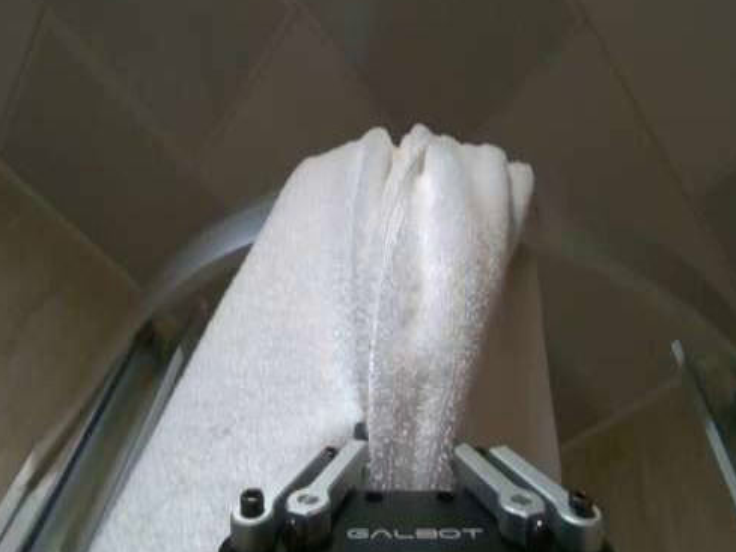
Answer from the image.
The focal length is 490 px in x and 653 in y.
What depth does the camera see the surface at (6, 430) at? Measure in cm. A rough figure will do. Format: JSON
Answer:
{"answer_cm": 78}
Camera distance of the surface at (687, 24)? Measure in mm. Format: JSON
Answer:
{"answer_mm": 684}
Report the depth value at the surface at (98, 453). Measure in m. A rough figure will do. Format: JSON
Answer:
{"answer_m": 0.46}
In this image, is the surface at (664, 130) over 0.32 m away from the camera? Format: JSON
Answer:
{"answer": true}
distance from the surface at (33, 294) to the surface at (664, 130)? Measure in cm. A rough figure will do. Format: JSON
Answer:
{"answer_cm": 109}
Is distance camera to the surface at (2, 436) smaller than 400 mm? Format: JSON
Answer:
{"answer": false}
